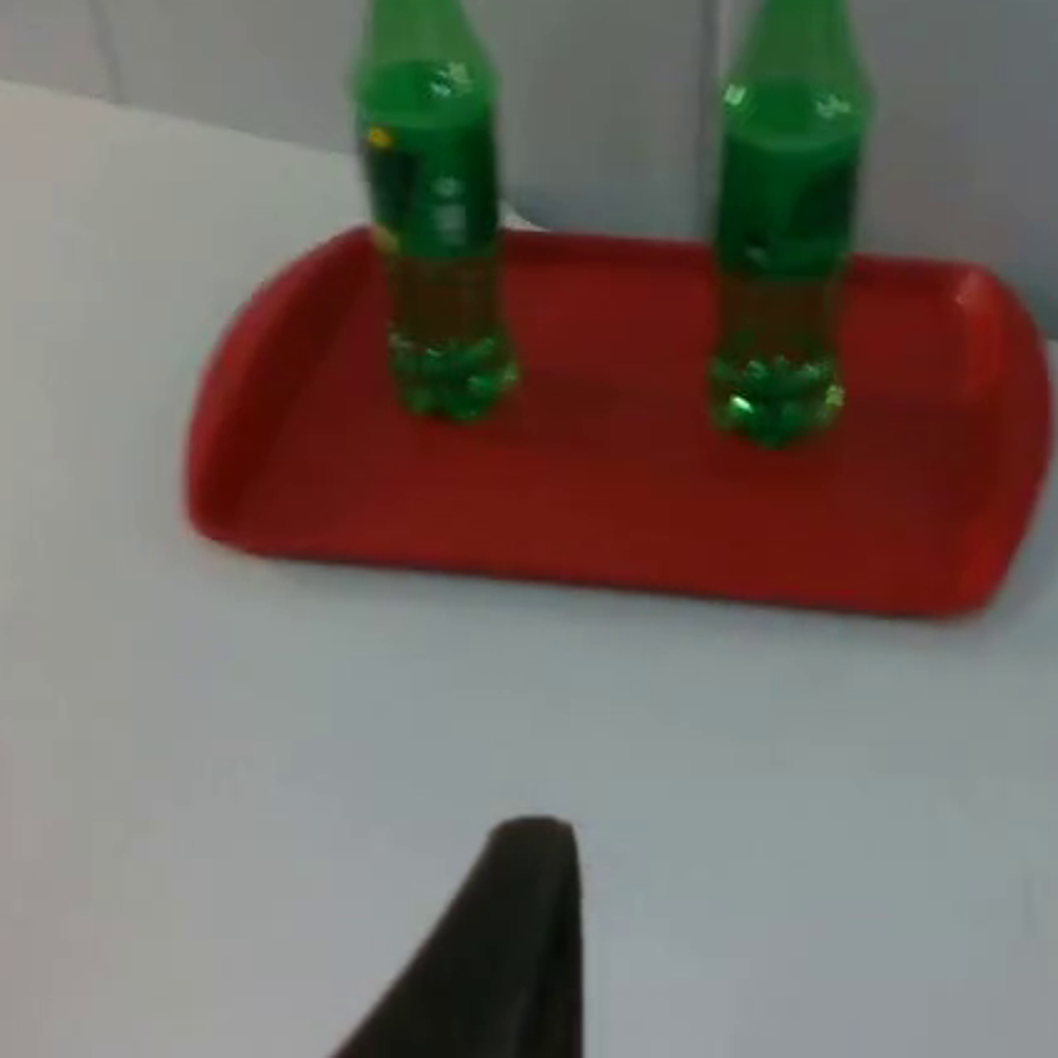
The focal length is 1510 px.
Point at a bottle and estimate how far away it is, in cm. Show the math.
Pixel: (795, 100)
Edge pixels: (724, 163), (858, 170)
Apparent size = sqrt((858 - 724)^2 + (170 - 163)^2) = 134 px
Real size: about 5.5 cm
Depth = focal length * real size / apparent size = 1510 * 5.5 / 134 = 62.0 cm
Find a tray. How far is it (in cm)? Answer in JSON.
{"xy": [603, 479], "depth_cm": 68.4}
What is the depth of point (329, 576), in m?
0.643
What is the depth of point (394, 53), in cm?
60.1
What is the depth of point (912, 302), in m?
0.786
